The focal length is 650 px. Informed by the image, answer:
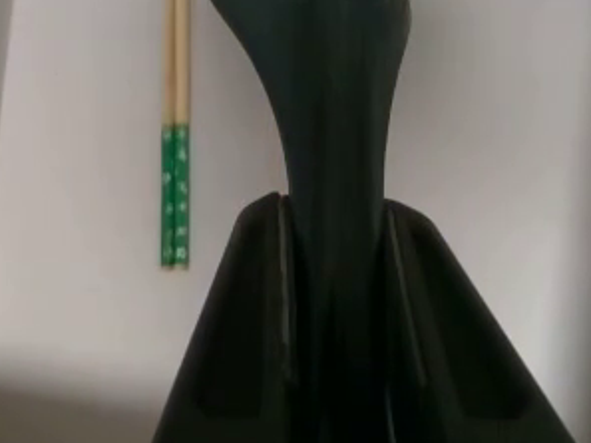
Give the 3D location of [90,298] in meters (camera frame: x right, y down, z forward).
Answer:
(-0.114, 0.043, 0.360)

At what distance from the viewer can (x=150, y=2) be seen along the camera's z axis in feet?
1.166

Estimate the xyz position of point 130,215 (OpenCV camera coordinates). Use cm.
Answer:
(-9.1, -0.3, 35.8)

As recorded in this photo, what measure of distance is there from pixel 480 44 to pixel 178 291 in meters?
0.208

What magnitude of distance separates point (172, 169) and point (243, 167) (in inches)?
1.51

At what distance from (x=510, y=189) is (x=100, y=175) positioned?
0.220 m

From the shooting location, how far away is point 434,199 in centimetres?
34.8

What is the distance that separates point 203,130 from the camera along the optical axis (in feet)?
1.163

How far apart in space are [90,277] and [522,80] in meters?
0.255

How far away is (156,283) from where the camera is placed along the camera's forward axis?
35.8cm

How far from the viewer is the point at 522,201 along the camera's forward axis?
347mm

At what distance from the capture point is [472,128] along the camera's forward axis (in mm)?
351

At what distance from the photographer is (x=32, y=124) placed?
35.7 centimetres

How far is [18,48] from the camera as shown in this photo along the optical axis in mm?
356

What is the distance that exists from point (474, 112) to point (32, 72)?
239 mm

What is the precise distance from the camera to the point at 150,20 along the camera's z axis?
1.169 ft

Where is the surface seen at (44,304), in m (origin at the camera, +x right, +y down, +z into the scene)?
(-0.140, 0.046, 0.361)
